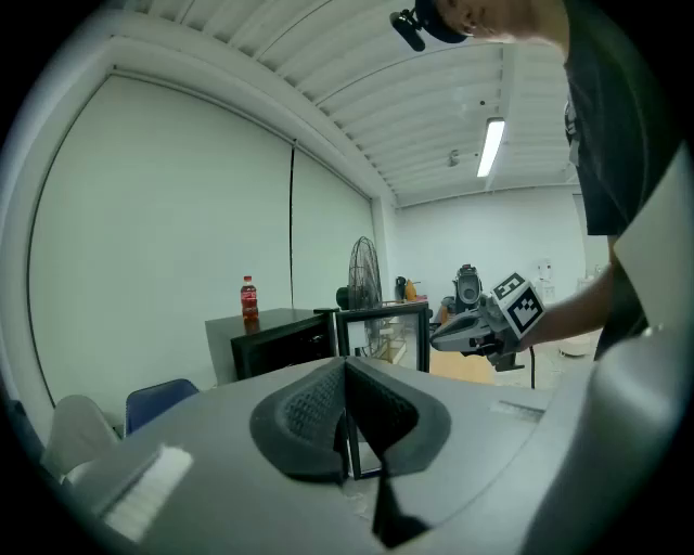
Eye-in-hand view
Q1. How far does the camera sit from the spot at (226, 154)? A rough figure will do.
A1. 81 centimeters.

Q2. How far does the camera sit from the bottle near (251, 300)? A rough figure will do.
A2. 54 centimeters.

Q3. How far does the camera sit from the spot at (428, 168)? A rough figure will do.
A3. 240 centimeters.

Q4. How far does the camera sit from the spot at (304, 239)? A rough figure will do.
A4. 145 centimeters.

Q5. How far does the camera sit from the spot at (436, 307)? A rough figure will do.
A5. 314 centimeters.

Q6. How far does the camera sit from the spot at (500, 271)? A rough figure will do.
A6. 261 centimeters.

